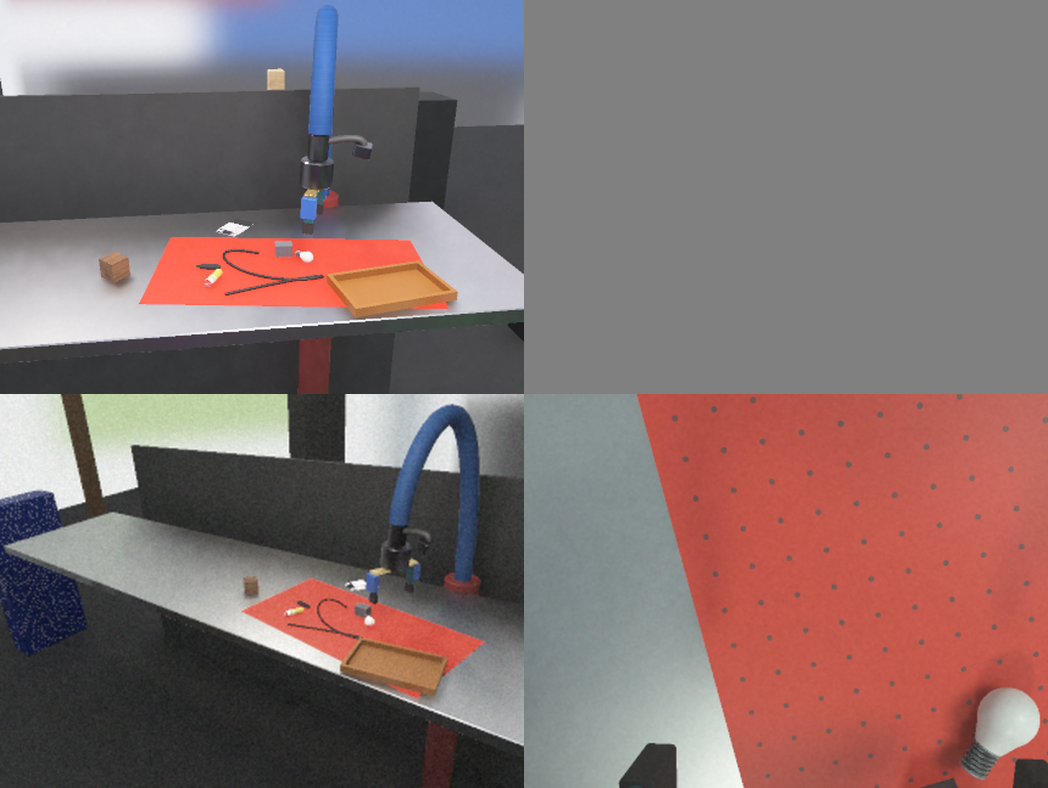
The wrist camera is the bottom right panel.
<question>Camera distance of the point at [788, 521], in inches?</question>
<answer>7.8</answer>
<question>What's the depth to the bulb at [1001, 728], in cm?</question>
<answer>18.8</answer>
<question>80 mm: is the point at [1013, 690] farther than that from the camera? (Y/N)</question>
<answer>Y</answer>
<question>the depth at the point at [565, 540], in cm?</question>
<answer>20.6</answer>
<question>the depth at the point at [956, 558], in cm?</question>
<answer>19.8</answer>
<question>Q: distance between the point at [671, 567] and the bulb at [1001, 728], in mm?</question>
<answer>139</answer>
